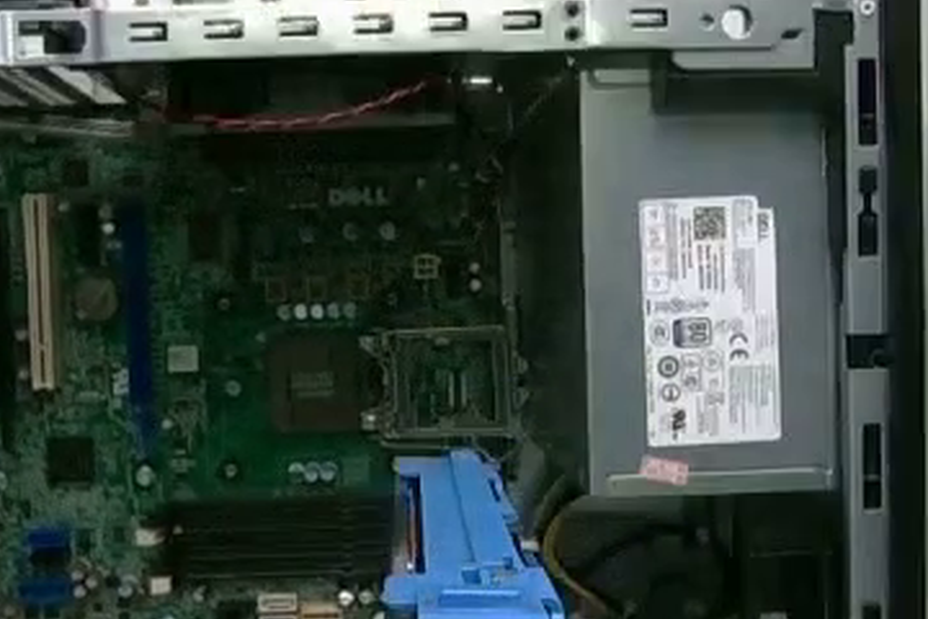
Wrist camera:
To get the small chip at pixel [70, 452] over to the processor chip at pixel [315, 367], would it have to go right or left in the image?
(A) left
(B) right
B
Is the processor chip at pixel [315, 367] wider than what fits between fingers that open to 2 centimetres?
(A) No
(B) Yes
B
